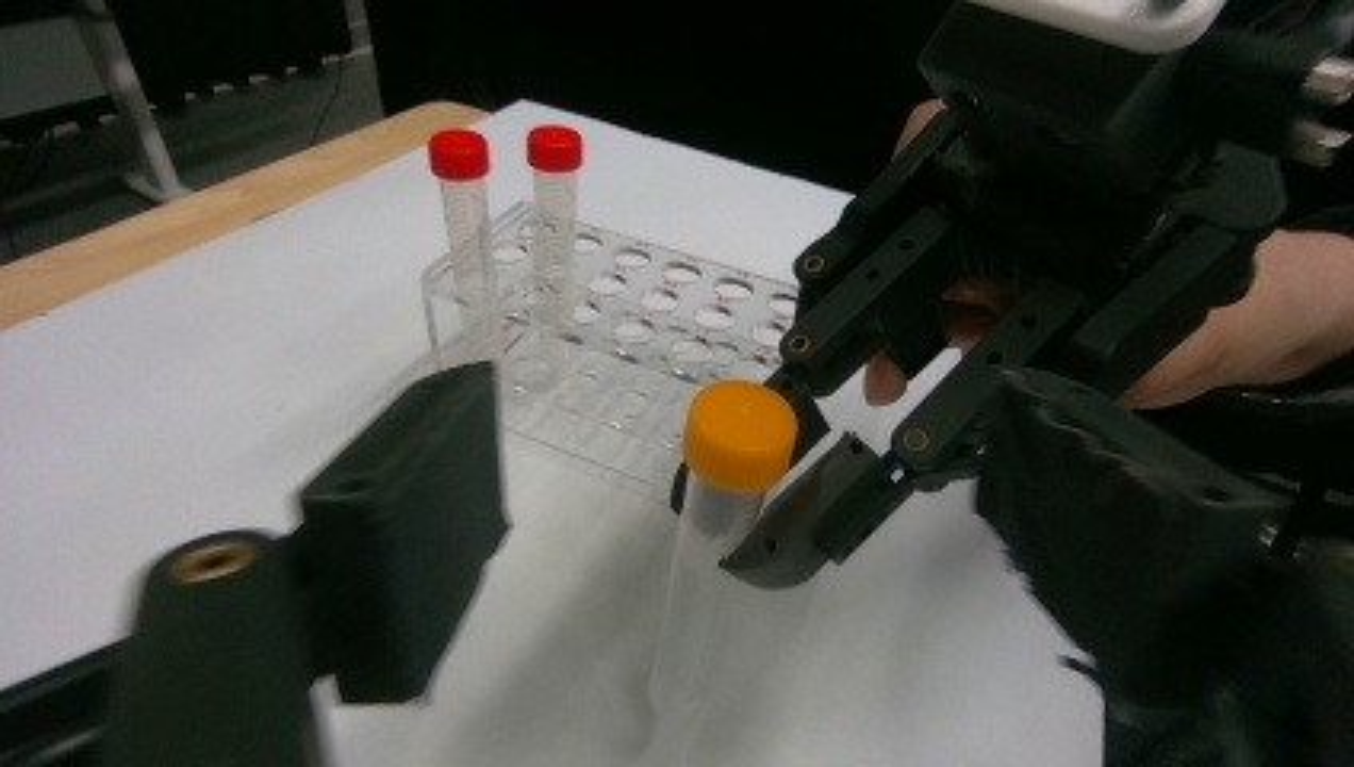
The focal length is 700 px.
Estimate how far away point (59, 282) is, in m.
0.397
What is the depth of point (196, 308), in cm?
36.1
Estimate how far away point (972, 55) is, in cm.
13.5
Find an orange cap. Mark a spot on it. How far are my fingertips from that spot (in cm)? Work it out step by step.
Where the fingertips would meet: at (735, 430), depth ≈ 11.4 cm
Orange cap: at (739, 417), depth ≈ 13.0 cm
Forward = object depth − fingertip depth = 13.0 − 11.4 = 1.6 cm
Right of the fingertips ≈ 0.2 cm
Down from the fingertips ≈ -0.1 cm
Straight-line distance = √(forward² + right² + down²) = √(1.6² + 0.2² + (-0.1)²) = 1.6 cm
